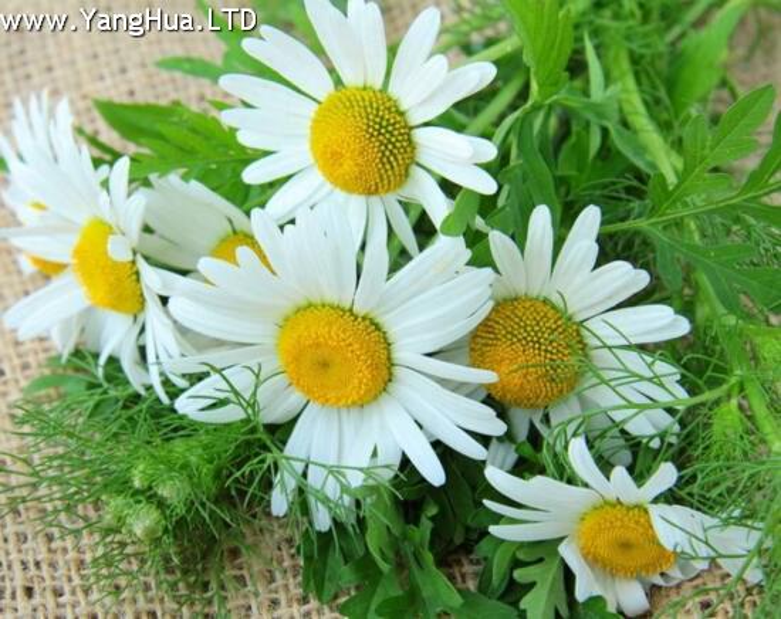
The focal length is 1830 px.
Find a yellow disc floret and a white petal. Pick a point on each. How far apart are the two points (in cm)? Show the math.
Yellow disc floret: pixel (528, 352), depth ≈ 26.2 cm
White petal: pixel (374, 260), depth ≈ 25.4 cm
Gap across the image ≈ 2.6 cm
Depth gap = 26.2 − 25.4 = 0.8 cm
Distance = √(gap across the image² + depth gap²) = √(2.6² + 0.8²) = 2.7 cm
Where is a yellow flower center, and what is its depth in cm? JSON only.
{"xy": [334, 355], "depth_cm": 26.1}
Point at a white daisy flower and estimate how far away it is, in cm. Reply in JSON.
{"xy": [341, 349], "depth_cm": 26.0}
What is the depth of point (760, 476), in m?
0.255
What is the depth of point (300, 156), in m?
0.272
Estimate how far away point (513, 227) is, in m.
0.266
